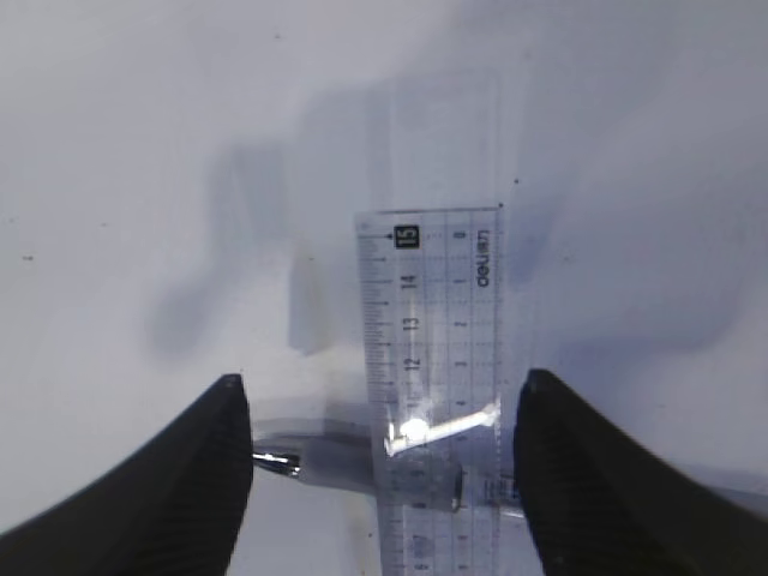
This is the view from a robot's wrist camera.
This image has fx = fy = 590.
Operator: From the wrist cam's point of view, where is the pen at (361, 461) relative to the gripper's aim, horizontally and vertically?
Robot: 0.004m left, 0.033m down
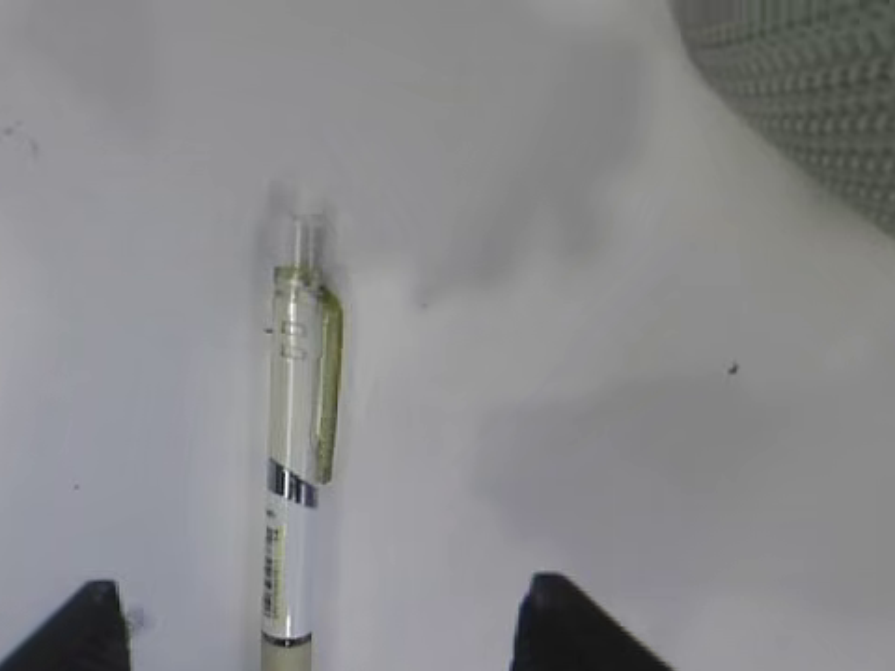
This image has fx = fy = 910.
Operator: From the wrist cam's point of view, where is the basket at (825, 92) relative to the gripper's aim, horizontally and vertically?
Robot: 0.087m right, 0.058m up
